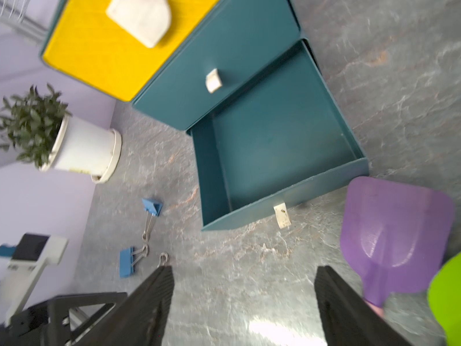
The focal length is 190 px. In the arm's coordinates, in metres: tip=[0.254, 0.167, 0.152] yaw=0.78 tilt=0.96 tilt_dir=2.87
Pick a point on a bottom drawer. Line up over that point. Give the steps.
Bottom drawer: at (278, 150)
Going straight down, the gripper lands at: (320, 257)
Gap right in the image ≈ -0.040 m
Gap up in the image ≈ 0.124 m
Image right, in the arm's axes = (cos(yaw), sin(yaw)) = (cos(0.78), sin(0.78)) = (0.711, 0.703)
Image up, in the arm's axes = (-sin(yaw), cos(yaw)) = (-0.703, 0.711)
Move = gap right * image right + gap up * image up = -0.040 * (0.711, 0.703) + 0.124 * (-0.703, 0.711) = (-0.116, 0.060) m
Target = tip + move = (0.254, 0.167) + (-0.116, 0.060) = (0.138, 0.227) m
Distance to move = sqrt((-0.116)^2 + 0.060^2) = 0.131 m
Lined up before the move (within 0.02 m)? 0.131 >= 0.02, so no
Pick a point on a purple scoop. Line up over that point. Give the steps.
Purple scoop: at (399, 218)
Going straight down, the gripper lands at: (320, 257)
Gap right in the image ≈ 0.072 m
Gap up in the image ≈ 0.034 m
Image right, in the arm's axes = (cos(yaw), sin(yaw)) = (cos(0.78), sin(0.78)) = (0.711, 0.703)
Image up, in the arm's axes = (-sin(yaw), cos(yaw)) = (-0.703, 0.711)
Move = gap right * image right + gap up * image up = 0.072 * (0.711, 0.703) + 0.034 * (-0.703, 0.711) = (0.027, 0.075) m
Target = tip + move = (0.254, 0.167) + (0.027, 0.075) = (0.281, 0.242) m
Distance to move = sqrt(0.027^2 + 0.075^2) = 0.080 m
Lined up before the move (within 0.02 m)? 0.080 >= 0.02, so no
